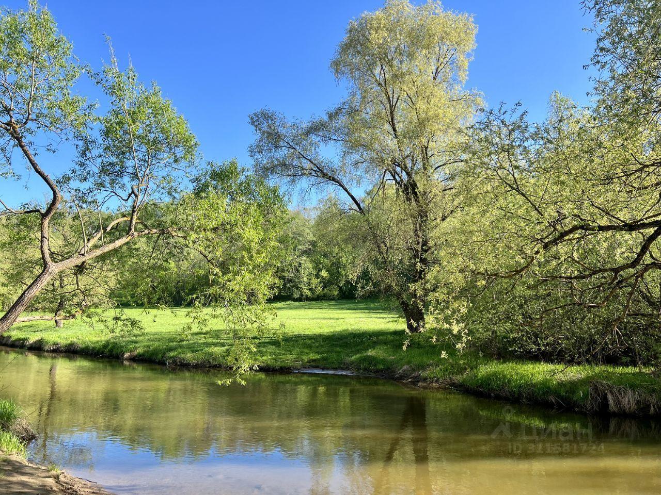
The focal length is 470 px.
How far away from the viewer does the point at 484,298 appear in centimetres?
1317

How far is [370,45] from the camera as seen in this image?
66.5 feet

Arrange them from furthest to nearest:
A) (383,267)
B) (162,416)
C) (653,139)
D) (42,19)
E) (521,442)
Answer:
(383,267)
(162,416)
(521,442)
(42,19)
(653,139)

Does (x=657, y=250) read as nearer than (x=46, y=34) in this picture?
No

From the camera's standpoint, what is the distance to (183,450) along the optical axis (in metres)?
11.2

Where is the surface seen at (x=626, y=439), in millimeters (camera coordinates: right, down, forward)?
(7210, 4679, 11422)

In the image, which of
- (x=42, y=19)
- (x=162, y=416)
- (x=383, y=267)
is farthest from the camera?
(x=383, y=267)

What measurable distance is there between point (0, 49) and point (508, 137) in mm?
10285

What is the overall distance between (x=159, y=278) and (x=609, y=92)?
11.6 metres

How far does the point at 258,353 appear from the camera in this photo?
912 inches

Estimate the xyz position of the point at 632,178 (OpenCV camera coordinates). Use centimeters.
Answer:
(537, -123, 833)

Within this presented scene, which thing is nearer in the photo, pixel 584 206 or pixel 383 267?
pixel 584 206

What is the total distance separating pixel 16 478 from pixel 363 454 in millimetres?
6823

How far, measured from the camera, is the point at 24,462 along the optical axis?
8.46 meters

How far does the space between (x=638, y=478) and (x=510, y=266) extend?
4.95 m

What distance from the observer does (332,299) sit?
61.1 metres

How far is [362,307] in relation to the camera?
159 ft

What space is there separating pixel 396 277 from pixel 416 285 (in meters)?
3.84

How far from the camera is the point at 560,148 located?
905 centimetres

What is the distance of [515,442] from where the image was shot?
11500 mm

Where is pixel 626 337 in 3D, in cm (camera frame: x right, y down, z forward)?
(863, 264, 1365)

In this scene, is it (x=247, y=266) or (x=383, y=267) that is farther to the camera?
(x=383, y=267)

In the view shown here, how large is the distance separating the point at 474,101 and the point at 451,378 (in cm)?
1199
